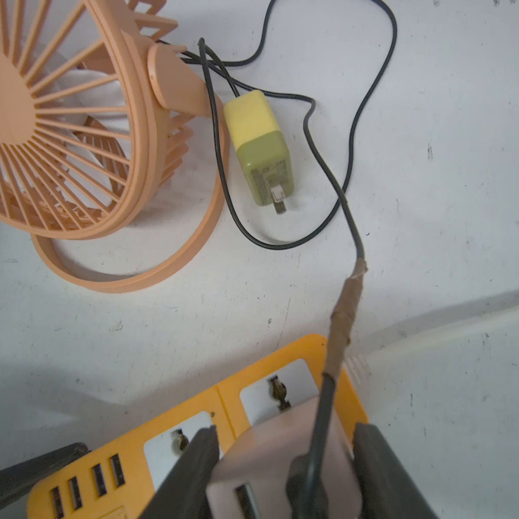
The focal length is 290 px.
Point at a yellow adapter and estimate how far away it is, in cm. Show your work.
Position in the image: (262, 152)
Edge pixels: (239, 162), (286, 145)
Span in pixels = sqrt((286 - 239)**2 + (162 - 145)**2) = 50 px
Actual span ~ 2.6 cm
Distance = focal length * actual span / span in pixels = 290 * 2.6 / 50 = 15.1 cm
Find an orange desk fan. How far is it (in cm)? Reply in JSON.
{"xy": [43, 112], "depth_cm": 11.9}
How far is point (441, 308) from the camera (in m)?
0.161
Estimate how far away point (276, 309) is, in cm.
17.1
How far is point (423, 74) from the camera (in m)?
0.201
